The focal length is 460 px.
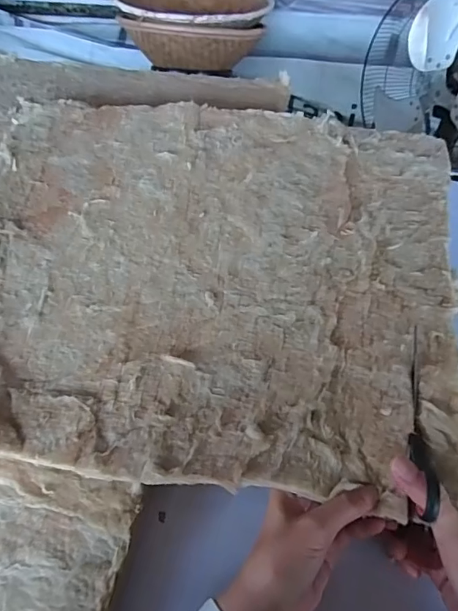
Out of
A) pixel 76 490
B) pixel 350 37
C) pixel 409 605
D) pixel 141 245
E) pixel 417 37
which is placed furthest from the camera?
pixel 350 37

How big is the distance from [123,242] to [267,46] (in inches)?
45.10

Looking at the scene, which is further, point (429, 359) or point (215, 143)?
point (215, 143)

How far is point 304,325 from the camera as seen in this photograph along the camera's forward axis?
432 mm

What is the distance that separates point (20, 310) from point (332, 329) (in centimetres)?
30.9

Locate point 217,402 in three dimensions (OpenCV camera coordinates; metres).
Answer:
(-0.010, 0.083, 0.389)

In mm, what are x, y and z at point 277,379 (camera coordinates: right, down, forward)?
(41, 64, 397)

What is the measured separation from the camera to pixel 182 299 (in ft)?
1.501

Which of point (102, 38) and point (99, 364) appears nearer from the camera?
point (99, 364)

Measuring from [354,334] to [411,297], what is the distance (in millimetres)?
68

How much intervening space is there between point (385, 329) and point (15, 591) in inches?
14.66

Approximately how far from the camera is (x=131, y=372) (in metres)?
0.409

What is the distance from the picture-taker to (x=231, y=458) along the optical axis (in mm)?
353

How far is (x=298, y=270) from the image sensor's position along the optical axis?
0.473 m

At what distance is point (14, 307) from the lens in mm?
461

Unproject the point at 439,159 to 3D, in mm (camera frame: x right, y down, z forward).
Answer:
(253, -176, 586)

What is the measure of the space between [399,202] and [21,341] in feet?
1.411

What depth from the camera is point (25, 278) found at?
1.587ft

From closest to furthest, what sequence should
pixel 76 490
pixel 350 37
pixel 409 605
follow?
pixel 409 605, pixel 76 490, pixel 350 37

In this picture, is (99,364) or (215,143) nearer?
(99,364)

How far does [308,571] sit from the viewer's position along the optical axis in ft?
1.026

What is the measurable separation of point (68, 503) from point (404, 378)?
0.298 meters

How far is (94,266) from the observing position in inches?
19.20
